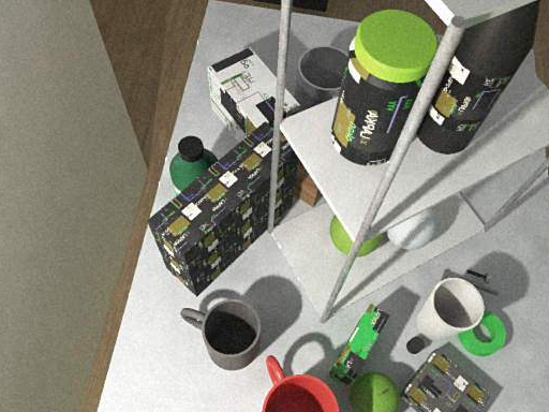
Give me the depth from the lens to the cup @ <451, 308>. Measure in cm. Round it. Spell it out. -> seventy centimetres
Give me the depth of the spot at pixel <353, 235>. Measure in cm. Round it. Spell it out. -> forty-eight centimetres
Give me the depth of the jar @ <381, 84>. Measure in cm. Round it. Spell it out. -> forty-one centimetres
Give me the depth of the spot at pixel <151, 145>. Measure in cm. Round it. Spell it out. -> one hundred sixty-six centimetres
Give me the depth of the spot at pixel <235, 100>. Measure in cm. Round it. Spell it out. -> seventy-six centimetres
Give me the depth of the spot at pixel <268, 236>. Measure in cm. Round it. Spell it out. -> seventy-seven centimetres
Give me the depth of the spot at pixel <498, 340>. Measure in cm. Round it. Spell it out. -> sixty-nine centimetres
